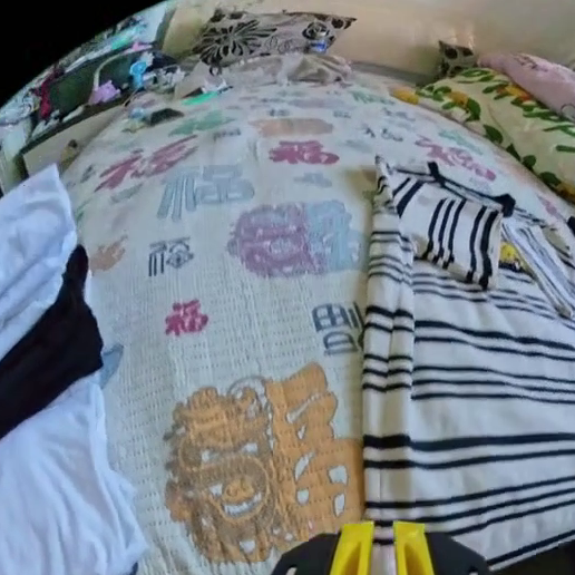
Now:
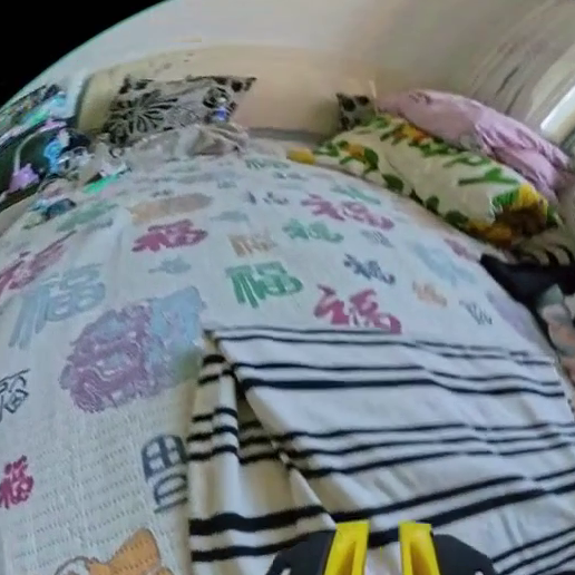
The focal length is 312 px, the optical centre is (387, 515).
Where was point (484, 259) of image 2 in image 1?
[571, 221]
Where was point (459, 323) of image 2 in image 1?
[546, 275]
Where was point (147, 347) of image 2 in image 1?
[309, 239]
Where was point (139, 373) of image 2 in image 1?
[305, 257]
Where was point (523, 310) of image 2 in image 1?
out of view
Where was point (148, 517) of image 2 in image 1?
[319, 356]
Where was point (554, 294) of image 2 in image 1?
out of view
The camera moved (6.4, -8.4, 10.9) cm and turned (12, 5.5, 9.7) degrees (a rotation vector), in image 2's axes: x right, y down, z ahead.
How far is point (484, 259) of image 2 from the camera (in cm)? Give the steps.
In image 1: (571, 221)
Lens distortion: too large to triangulate
Estimated depth ≈ 63.3 cm
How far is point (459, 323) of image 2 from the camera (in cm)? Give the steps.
In image 1: (546, 275)
Lens distortion: too large to triangulate
Estimated depth ≈ 44.3 cm
